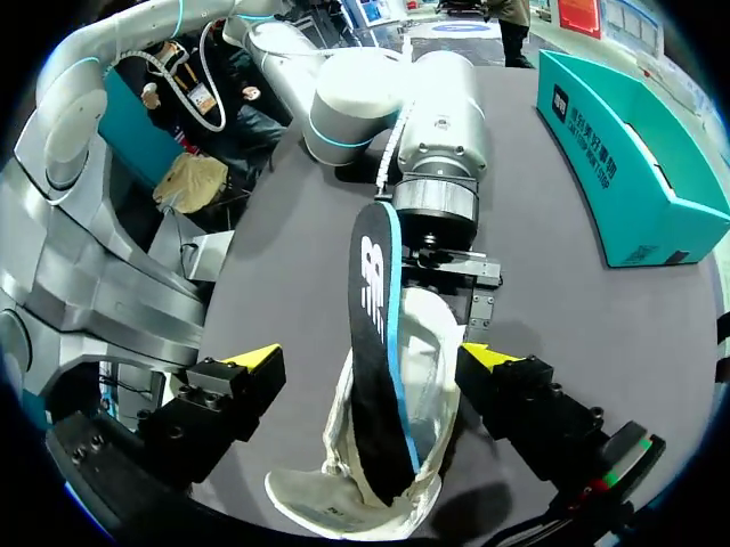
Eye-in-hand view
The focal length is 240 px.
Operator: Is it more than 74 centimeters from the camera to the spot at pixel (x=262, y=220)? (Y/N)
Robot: N
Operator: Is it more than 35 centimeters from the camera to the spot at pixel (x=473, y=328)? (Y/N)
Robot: N
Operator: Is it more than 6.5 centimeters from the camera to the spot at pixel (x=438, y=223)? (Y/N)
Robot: Y
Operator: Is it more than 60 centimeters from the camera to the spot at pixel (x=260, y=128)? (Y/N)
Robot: Y
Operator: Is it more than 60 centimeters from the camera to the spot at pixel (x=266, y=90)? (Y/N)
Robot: Y
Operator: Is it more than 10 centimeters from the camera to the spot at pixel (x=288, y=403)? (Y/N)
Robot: Y
